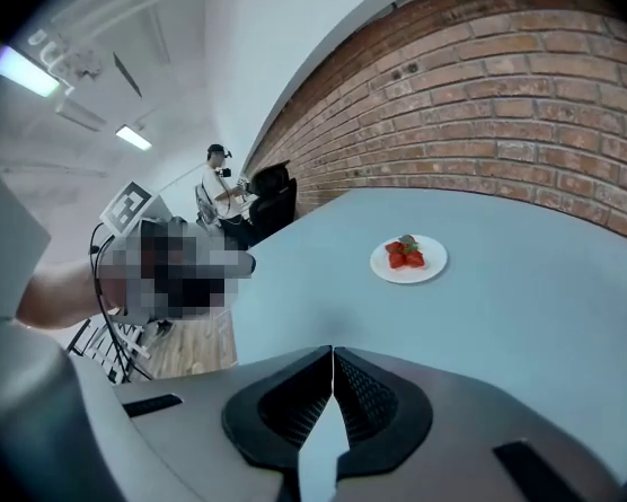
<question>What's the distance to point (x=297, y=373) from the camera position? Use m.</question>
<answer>Point (x=297, y=373) sits about 0.070 meters away.</answer>
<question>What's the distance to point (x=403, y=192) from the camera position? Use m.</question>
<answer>Point (x=403, y=192) sits about 0.624 meters away.</answer>
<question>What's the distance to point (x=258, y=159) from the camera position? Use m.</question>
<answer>Point (x=258, y=159) sits about 2.343 meters away.</answer>
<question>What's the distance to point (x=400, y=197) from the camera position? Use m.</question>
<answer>Point (x=400, y=197) sits about 0.585 meters away.</answer>
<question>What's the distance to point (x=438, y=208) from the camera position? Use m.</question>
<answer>Point (x=438, y=208) sits about 0.422 meters away.</answer>
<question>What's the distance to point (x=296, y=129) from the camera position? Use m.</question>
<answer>Point (x=296, y=129) sits about 1.117 meters away.</answer>
